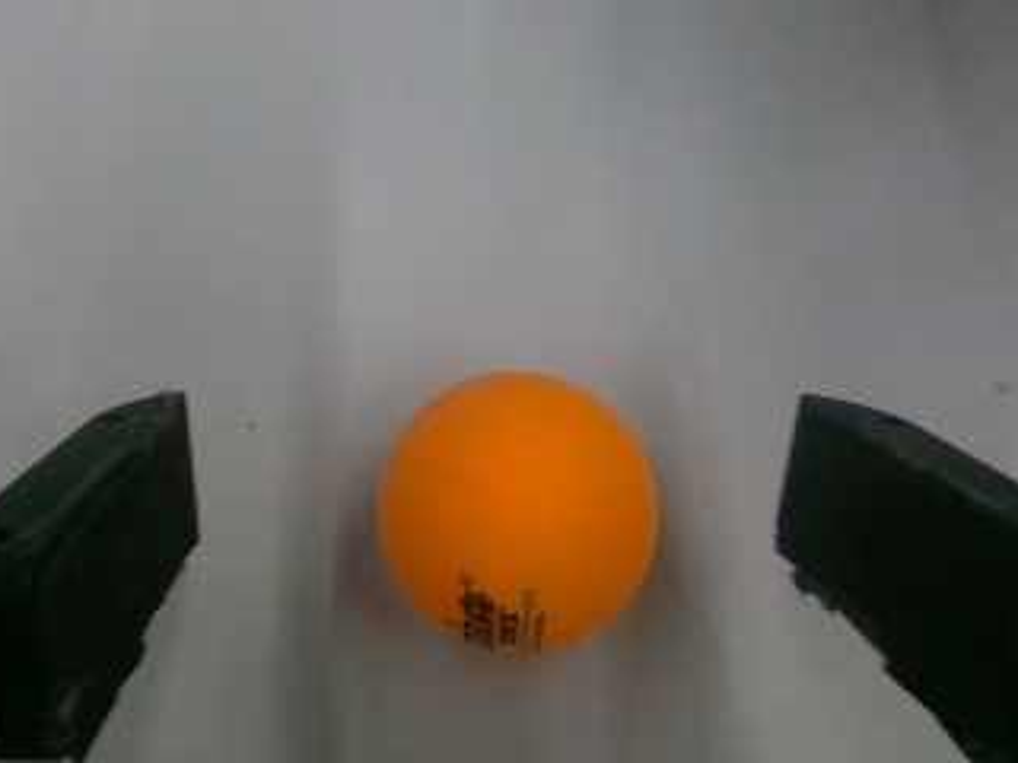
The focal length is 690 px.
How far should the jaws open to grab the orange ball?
3.9 cm.

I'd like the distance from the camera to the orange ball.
8.7 cm.

